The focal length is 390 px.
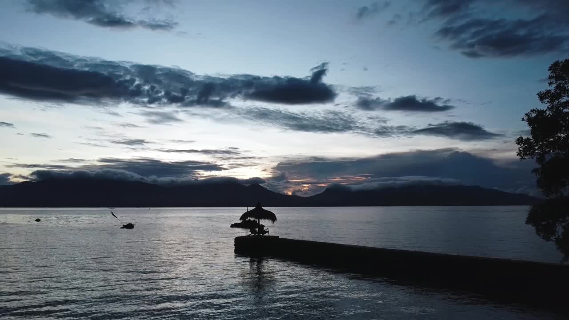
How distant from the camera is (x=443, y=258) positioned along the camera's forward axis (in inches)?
957

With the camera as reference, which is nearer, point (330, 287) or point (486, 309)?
point (486, 309)

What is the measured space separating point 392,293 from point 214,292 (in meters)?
10.1

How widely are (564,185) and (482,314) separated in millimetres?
9112

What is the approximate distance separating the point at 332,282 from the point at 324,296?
4352mm

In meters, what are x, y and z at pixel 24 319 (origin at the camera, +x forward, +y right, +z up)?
(16.69, -11.26, -6.92)

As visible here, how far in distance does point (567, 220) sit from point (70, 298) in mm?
26852

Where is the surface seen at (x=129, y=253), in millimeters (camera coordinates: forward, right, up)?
(44531, -17911, -10767)

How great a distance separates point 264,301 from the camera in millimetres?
20078

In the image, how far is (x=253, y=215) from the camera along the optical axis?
44.8 metres

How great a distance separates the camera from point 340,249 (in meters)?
32.7

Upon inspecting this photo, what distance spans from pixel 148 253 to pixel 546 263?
38.3m

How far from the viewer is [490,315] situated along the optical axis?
55.3 ft

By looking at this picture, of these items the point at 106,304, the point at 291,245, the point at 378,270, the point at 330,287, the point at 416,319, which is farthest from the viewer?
the point at 291,245

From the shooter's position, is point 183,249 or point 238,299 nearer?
point 238,299

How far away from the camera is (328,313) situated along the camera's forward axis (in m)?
17.5

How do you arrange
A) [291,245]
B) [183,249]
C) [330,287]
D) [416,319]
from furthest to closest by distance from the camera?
[183,249]
[291,245]
[330,287]
[416,319]

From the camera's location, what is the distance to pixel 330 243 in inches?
1391

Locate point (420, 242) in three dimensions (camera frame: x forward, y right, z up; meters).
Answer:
(59.88, 21.18, -12.82)

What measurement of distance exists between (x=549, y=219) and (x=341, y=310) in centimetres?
1256

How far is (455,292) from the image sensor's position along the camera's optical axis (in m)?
21.5

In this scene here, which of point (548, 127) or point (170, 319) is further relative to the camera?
point (548, 127)

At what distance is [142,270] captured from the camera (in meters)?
31.5
